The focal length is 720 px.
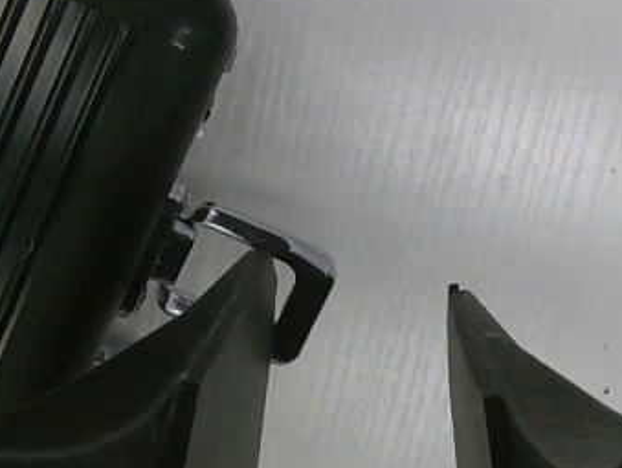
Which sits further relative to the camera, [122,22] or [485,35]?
[485,35]

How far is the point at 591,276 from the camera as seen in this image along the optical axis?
21.5 centimetres

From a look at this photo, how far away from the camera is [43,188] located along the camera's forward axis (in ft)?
0.390

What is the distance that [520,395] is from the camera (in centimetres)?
8.8

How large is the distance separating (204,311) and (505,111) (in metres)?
0.119

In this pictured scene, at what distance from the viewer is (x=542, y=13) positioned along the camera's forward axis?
0.191 m

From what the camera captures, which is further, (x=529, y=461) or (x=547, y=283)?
(x=547, y=283)

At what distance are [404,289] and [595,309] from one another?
6.5 cm

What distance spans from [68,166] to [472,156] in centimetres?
11.6

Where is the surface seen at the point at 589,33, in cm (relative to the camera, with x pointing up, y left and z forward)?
(5.7, -7.9, 19.5)

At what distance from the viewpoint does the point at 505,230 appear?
0.206 metres

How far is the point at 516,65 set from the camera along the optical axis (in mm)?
194

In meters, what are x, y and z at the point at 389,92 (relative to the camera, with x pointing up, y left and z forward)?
(0.038, -0.021, 0.189)

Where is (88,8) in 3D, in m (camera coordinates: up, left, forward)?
(0.034, 0.033, 0.113)

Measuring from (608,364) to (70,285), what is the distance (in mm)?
173

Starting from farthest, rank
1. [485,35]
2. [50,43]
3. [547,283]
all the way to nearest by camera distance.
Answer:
[547,283] → [485,35] → [50,43]

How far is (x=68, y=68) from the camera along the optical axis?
0.115 m

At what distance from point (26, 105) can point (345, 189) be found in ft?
0.312

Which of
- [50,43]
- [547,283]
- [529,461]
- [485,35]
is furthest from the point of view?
[547,283]

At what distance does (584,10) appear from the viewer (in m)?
0.193

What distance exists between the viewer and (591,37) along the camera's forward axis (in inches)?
7.71

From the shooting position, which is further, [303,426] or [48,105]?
[303,426]

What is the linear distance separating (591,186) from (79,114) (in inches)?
5.93
